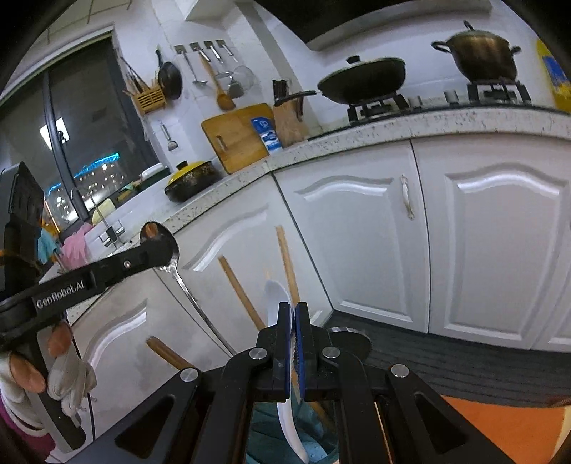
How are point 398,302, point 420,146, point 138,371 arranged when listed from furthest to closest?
point 398,302, point 138,371, point 420,146

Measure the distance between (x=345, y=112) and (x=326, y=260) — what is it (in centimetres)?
74.4

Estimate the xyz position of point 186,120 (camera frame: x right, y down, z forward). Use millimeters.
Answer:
(-507, -664, 872)

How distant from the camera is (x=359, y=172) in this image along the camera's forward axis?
490 mm

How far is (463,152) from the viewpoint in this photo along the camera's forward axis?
28.9 cm

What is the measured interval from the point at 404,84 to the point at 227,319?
113.3cm

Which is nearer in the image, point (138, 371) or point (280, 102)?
point (138, 371)

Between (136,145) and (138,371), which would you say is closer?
(138,371)

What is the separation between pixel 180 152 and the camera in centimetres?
95.0

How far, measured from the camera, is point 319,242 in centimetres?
76.0

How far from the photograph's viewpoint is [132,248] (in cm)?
13.1

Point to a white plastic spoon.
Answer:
(277, 296)

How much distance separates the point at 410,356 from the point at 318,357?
2.647 ft

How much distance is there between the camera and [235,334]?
646mm

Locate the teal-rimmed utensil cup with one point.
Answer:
(271, 446)

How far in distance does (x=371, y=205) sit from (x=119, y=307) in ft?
2.248

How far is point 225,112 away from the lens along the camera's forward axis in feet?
2.750

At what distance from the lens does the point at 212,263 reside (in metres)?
0.581

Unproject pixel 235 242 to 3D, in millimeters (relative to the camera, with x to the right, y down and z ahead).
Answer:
(-150, -32, 625)
